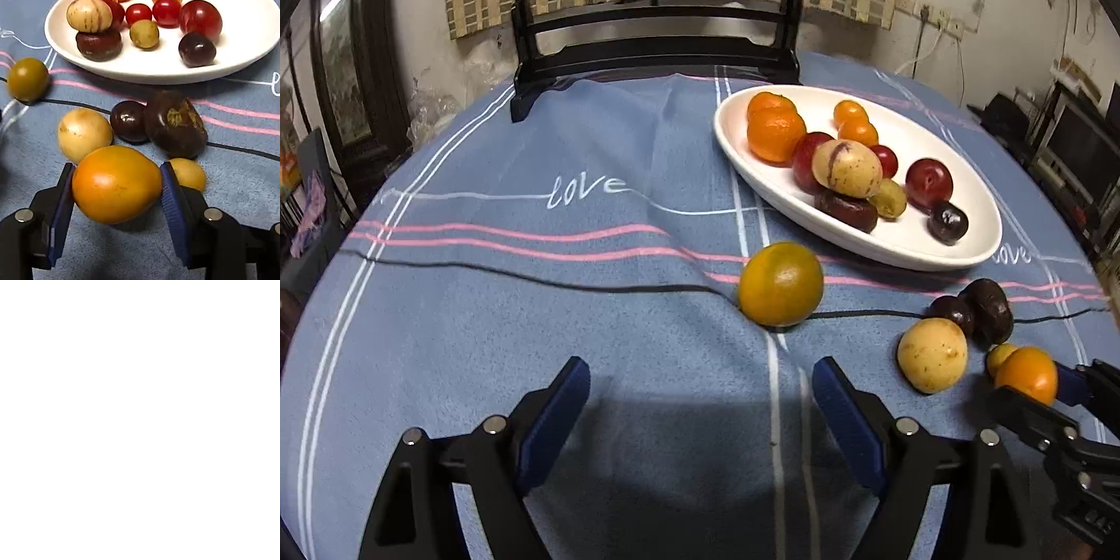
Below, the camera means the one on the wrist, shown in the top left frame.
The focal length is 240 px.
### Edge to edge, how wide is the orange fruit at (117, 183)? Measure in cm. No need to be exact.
4

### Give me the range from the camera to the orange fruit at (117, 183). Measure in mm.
97

